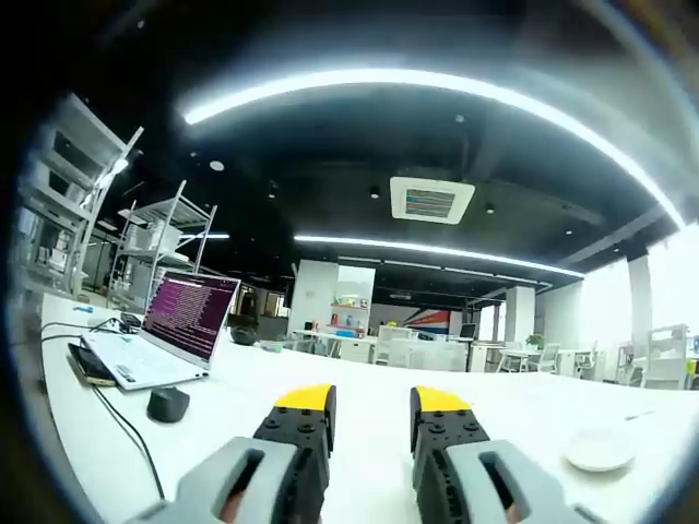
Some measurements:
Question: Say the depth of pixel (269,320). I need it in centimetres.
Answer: 503.5 centimetres

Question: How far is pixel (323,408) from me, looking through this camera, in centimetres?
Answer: 8.3 centimetres

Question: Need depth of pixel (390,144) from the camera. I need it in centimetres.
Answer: 199.2 centimetres

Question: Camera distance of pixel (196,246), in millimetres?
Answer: 4380 millimetres

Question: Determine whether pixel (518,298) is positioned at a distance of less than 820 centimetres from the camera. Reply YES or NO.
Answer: YES

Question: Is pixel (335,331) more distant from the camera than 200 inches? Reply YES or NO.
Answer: NO

